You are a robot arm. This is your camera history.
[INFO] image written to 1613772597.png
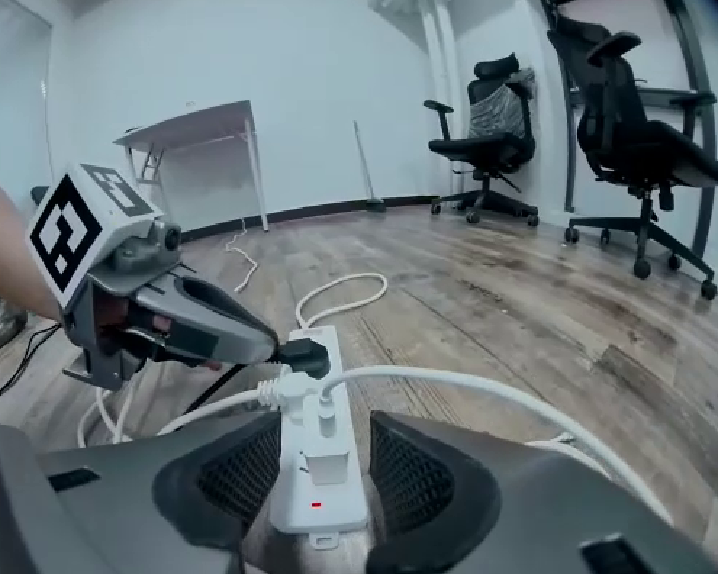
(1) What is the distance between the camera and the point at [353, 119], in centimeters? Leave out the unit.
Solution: 166.3
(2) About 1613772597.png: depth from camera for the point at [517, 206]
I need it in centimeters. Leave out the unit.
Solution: 123.5
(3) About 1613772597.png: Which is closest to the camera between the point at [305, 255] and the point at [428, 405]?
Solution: point at [428, 405]
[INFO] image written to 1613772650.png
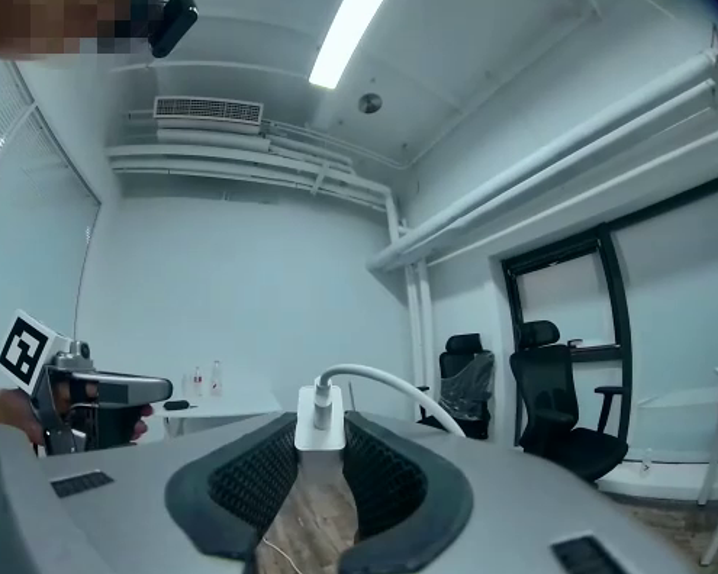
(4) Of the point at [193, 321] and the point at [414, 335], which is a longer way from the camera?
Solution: point at [414, 335]
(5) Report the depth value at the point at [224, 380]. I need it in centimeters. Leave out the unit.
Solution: 156.0
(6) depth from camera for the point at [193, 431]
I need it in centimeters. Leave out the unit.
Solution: 130.0
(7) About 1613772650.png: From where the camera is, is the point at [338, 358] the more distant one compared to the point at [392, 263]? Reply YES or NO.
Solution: NO.
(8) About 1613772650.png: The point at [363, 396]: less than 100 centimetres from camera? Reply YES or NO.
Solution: NO.
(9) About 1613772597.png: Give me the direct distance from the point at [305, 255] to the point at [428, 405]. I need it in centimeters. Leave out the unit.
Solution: 60.1
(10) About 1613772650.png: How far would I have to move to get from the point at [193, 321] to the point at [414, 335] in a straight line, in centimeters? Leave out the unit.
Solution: 219.2
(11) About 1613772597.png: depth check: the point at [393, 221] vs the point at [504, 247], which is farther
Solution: point at [393, 221]
